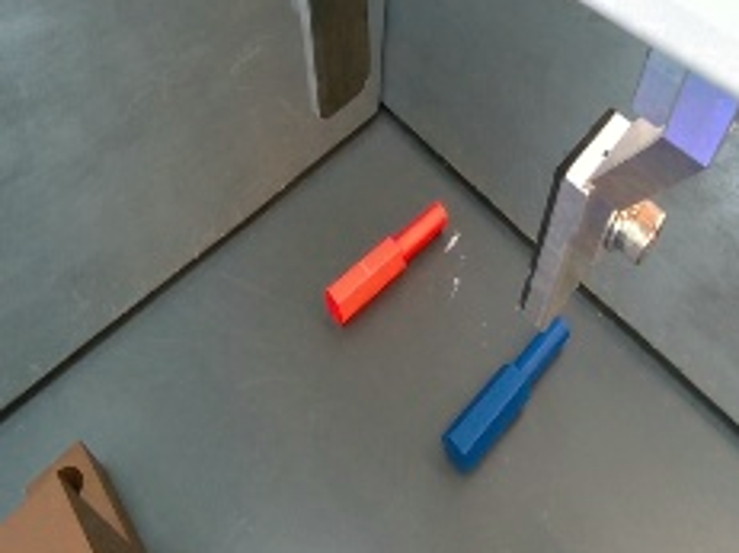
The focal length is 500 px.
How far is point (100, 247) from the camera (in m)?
0.326
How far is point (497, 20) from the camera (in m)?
0.380
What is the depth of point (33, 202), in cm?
30.5
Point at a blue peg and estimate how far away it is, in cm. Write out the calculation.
Pixel: (503, 394)
Endpoints: (451, 460), (564, 322)
Span in pixels = √((564 − 451)² + (460 − 322)²) = 178 px
Physical span ≈ 10.1 cm
Depth = focal length × physical span / span in pixels = 500 × 10.1 / 178 = 28.4 cm
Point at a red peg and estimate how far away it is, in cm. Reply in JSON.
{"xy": [391, 266], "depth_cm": 34.3}
